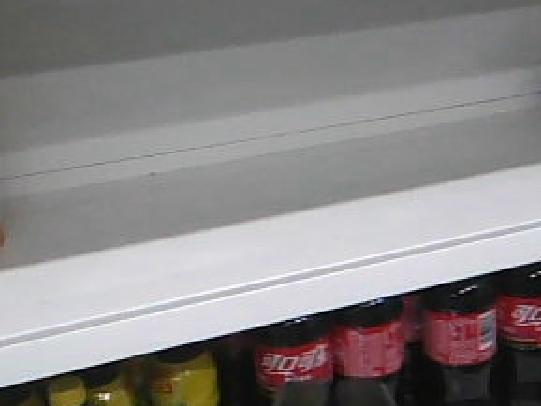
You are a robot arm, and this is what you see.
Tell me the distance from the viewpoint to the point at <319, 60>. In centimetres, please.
approx. 103.6 cm
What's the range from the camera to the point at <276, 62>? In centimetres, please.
approx. 102.3 cm
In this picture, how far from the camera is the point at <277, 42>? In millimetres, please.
approx. 1017 mm
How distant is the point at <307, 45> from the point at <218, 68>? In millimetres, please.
approx. 104 mm
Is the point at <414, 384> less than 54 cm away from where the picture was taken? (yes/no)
no
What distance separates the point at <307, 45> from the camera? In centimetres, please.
approx. 102.8 cm
